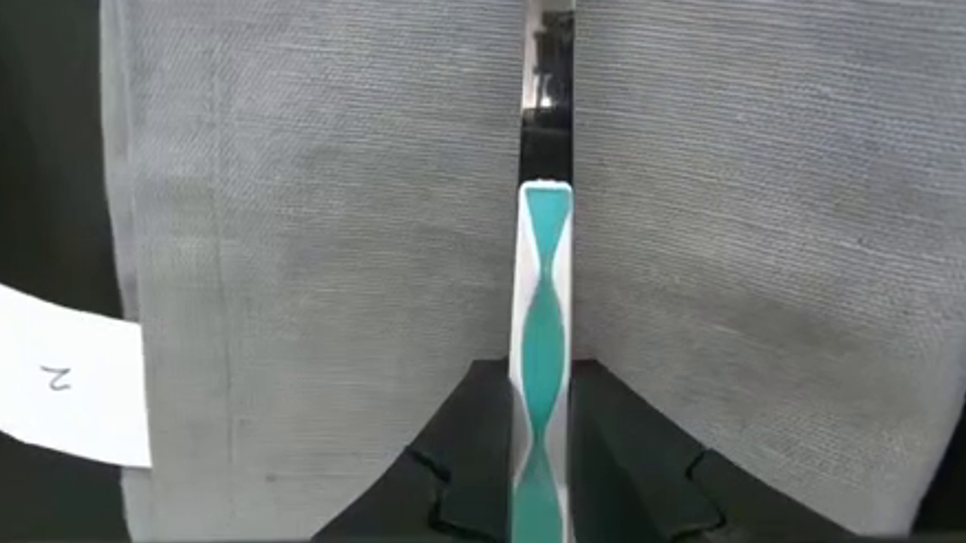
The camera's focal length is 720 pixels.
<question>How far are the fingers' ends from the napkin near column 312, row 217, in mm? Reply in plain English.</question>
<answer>The distance separating the napkin near column 312, row 217 from the fingertips is 45 millimeters.</answer>
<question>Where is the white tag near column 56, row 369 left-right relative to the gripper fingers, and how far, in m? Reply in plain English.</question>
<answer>Taken left-right from the claw, the white tag near column 56, row 369 is located 0.084 meters left.</answer>
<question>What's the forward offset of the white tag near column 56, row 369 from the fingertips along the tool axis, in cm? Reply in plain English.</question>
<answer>Counting only the direction the gripper points, the white tag near column 56, row 369 is ahead of the jaw tips by 1.3 centimeters.</answer>
